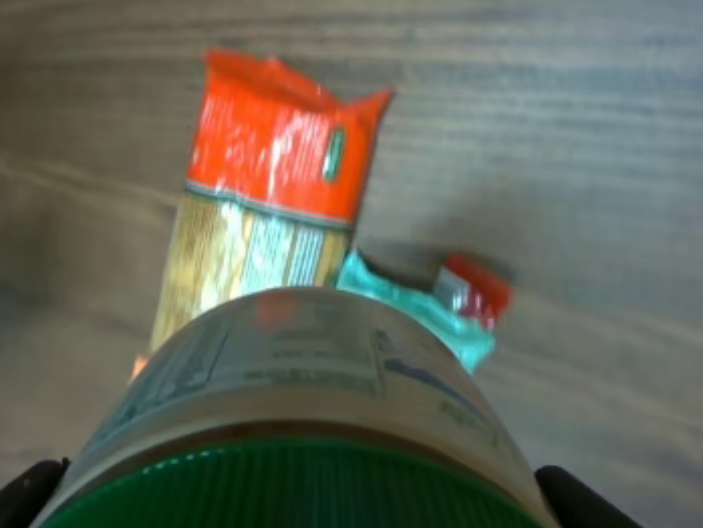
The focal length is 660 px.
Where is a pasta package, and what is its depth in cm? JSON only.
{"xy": [276, 180], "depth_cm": 29.2}
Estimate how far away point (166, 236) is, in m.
0.35
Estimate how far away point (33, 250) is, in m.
0.37
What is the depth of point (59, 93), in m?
0.36
